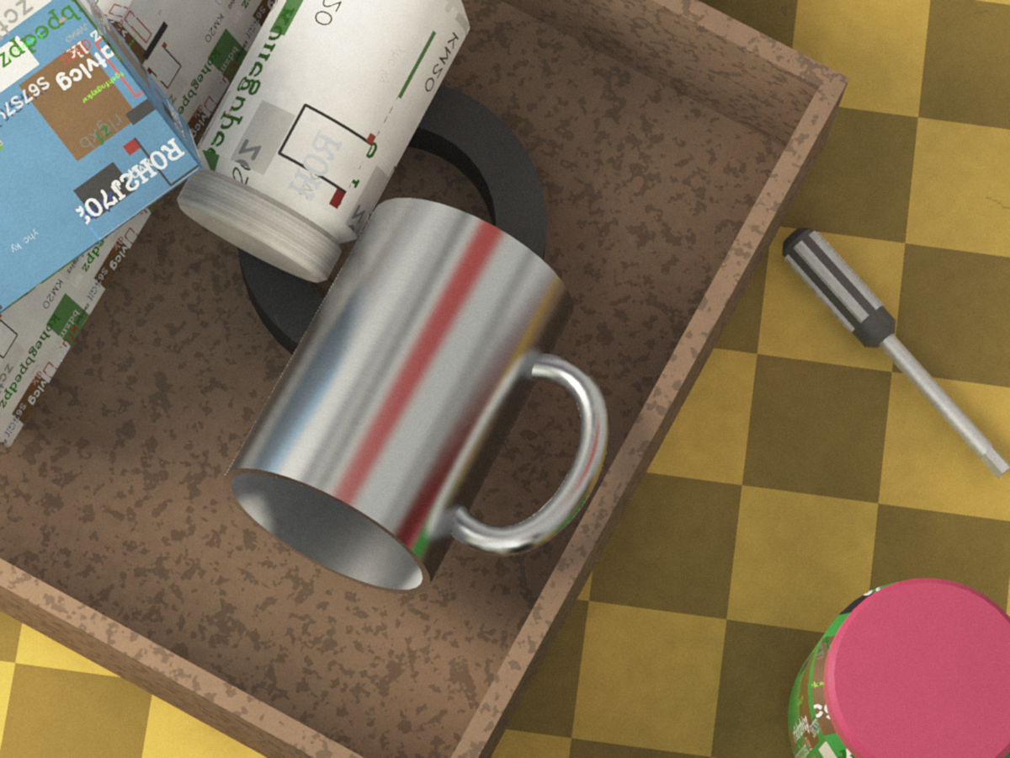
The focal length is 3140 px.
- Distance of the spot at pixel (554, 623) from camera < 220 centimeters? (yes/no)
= yes
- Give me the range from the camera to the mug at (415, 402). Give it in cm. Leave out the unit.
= 103.8
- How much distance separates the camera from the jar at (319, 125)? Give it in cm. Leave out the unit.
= 108.0
